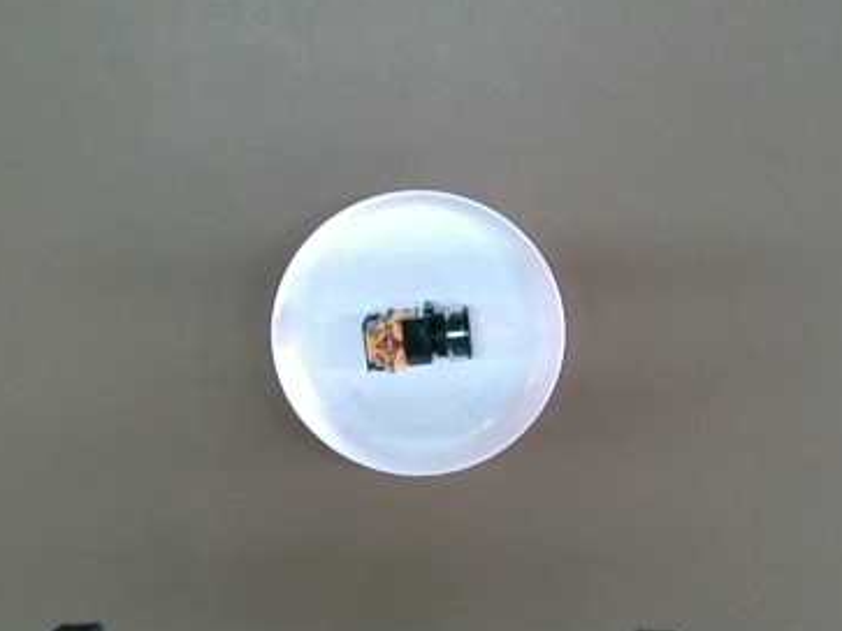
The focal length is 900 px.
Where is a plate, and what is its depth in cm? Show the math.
Position in the image: (402, 247)
Edge pixels: (272, 332), (564, 332)
Size in pixels = 564 - 272 = 292 px
True size ~ 18.5 cm
Distance = focal length * true size / size in pixels = 900 * 18.5 / 292 = 57.0 cm
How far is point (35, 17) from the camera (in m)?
0.54
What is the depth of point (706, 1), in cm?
54.3
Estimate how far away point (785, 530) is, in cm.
62.3
